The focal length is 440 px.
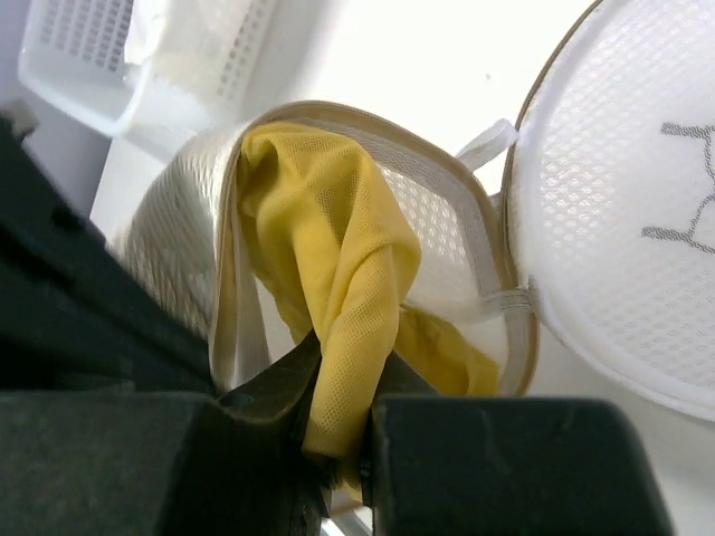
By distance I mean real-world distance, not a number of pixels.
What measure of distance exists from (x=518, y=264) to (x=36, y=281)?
0.564 ft

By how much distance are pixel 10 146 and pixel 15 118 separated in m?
0.03

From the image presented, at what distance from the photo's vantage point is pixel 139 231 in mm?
140

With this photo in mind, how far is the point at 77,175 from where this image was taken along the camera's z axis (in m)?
0.60

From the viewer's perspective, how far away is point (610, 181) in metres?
0.19

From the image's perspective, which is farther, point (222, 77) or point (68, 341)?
point (222, 77)

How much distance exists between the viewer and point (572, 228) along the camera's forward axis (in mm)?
190

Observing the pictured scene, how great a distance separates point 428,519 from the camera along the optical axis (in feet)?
0.09

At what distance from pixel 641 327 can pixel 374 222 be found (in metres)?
0.14

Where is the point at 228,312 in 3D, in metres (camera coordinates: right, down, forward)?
(-0.038, 0.013, 0.120)

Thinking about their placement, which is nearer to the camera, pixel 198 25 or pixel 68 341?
pixel 68 341

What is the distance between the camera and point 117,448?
0.03 m

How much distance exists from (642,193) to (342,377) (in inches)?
6.46

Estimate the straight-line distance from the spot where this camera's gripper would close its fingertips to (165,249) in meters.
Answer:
0.06

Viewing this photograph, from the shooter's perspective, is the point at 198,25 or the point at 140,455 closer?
the point at 140,455

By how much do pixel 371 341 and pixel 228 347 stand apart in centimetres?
5.0

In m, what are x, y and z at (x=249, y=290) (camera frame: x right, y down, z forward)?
(-0.034, 0.007, 0.128)

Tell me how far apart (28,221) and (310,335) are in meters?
0.08

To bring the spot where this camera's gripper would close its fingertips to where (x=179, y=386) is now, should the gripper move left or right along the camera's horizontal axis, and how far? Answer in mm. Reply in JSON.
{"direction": "left", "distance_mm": 40}

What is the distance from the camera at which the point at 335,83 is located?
1.085ft

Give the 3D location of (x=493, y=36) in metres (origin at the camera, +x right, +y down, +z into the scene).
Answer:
(0.074, -0.135, 0.255)

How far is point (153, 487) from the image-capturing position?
0.098 ft

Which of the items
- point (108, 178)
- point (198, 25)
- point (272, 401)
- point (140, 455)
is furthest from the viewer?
point (108, 178)

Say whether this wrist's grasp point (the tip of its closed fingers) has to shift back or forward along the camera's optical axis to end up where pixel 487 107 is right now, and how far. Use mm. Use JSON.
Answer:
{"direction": "forward", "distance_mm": 103}

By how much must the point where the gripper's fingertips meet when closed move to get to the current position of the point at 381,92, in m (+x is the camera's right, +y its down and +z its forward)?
(0.016, -0.138, 0.153)

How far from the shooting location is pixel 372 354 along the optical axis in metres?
0.09

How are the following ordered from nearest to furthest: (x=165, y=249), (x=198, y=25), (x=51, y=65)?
(x=165, y=249) < (x=198, y=25) < (x=51, y=65)
